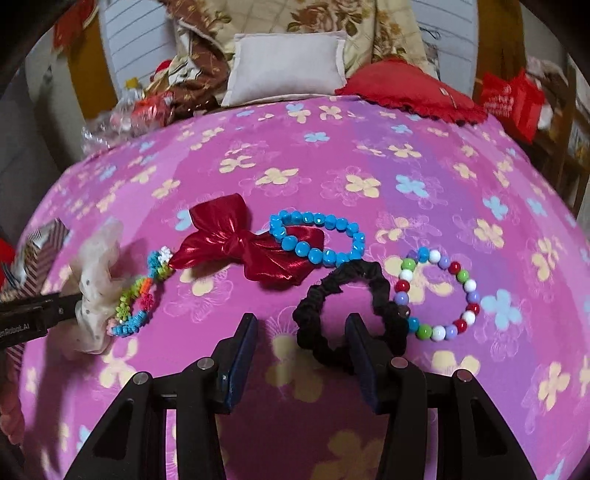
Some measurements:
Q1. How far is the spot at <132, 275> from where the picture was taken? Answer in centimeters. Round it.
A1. 16

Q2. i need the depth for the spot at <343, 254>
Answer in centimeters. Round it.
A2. 14

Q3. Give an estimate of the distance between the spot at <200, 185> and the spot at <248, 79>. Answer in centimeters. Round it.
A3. 61

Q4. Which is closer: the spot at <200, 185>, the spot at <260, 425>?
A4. spot at <260, 425>

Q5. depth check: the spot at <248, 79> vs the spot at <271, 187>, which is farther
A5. spot at <248, 79>

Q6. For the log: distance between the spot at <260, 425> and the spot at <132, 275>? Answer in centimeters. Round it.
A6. 16

